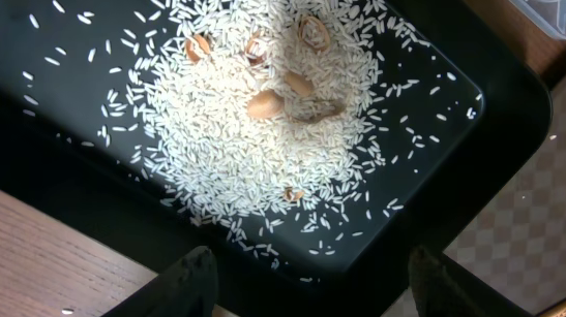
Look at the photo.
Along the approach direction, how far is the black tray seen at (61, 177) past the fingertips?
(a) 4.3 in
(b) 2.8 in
(b)

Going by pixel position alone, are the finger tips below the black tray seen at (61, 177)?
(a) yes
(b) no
(a)

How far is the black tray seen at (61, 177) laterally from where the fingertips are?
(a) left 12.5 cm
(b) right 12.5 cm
(a)

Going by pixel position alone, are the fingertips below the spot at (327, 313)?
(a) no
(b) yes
(a)

